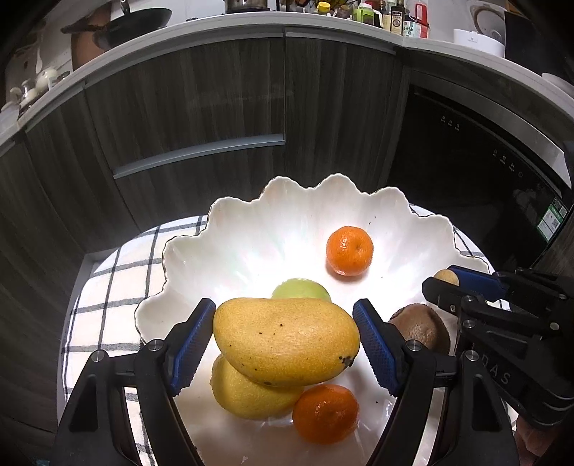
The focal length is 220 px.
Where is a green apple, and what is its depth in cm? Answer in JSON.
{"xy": [300, 288], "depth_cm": 15.7}
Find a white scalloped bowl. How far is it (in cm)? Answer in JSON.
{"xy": [250, 223], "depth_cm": 21.2}
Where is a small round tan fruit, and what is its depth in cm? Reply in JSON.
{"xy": [444, 276], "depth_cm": 13.0}
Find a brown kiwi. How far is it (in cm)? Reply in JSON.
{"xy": [420, 327], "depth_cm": 12.7}
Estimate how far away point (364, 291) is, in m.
0.205
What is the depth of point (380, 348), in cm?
7.4
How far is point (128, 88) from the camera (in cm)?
37.9
